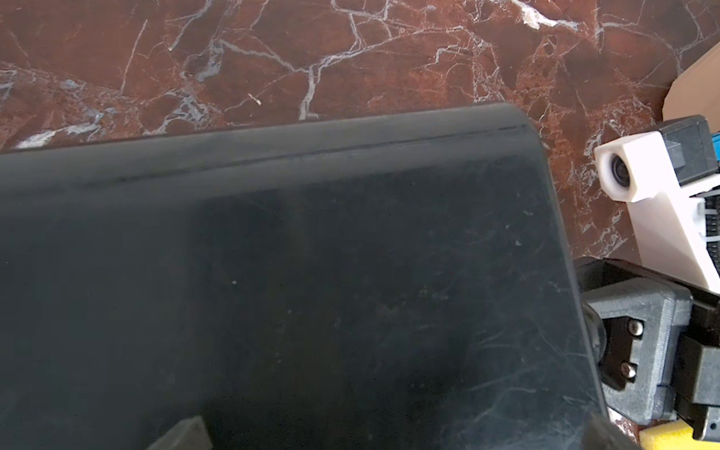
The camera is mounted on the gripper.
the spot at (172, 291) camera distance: 10.9 centimeters.
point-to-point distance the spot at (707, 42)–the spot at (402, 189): 50.9 centimeters.
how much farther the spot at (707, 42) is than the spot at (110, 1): 9.3 centimeters.
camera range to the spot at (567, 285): 12.6 centimeters.
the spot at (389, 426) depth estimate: 11.0 centimeters.
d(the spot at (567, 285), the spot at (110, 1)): 36.6 centimeters.
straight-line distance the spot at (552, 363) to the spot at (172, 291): 11.7 centimeters.
